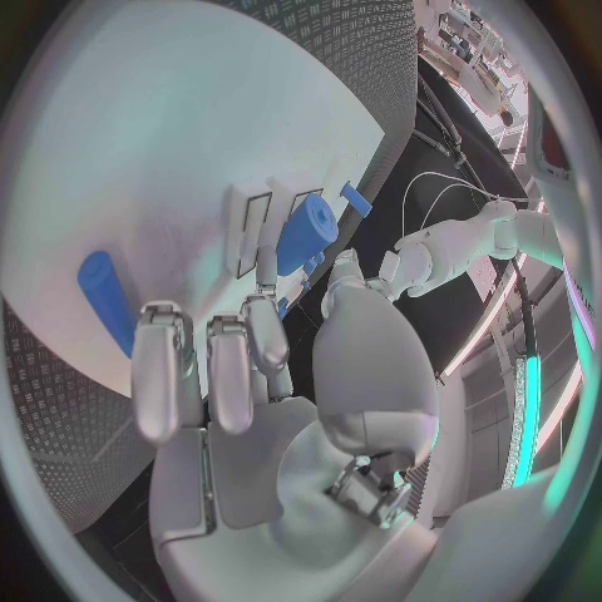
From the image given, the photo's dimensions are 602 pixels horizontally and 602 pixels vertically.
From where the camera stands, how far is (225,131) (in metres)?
0.056

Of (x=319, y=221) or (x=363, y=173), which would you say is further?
(x=363, y=173)

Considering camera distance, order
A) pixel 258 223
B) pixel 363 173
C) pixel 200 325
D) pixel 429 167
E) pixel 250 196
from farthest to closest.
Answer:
pixel 429 167 → pixel 363 173 → pixel 200 325 → pixel 258 223 → pixel 250 196

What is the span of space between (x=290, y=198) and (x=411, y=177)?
2.461 ft

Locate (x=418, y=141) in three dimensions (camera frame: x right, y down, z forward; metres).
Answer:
(0.487, -0.500, 0.444)

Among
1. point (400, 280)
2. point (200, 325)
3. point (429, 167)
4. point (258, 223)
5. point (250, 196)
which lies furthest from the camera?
point (429, 167)

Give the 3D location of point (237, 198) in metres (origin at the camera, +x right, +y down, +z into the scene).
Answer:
(-0.031, -0.044, 0.082)

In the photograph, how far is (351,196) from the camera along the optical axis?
0.641ft

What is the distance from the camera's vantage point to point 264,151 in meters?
0.081

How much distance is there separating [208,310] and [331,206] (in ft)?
0.623

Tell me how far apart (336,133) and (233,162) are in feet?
0.344

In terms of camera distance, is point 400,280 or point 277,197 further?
point 400,280

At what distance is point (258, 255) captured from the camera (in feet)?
0.397

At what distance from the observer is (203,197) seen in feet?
0.231

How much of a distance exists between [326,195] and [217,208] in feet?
0.468

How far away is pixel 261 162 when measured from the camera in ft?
0.280

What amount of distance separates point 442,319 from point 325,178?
1172 mm

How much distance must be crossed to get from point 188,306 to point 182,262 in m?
0.036

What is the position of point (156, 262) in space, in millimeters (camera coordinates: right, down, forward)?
(-69, -15, 67)

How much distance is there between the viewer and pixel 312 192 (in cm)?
11.2

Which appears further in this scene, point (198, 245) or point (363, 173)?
point (363, 173)

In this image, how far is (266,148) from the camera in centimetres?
8.1

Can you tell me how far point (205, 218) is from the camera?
0.079 metres
